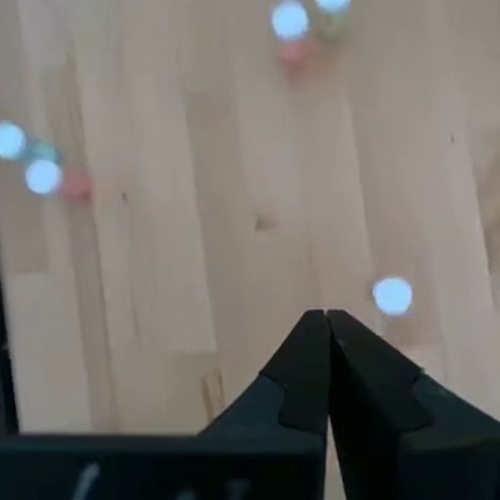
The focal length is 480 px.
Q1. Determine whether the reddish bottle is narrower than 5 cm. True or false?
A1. True

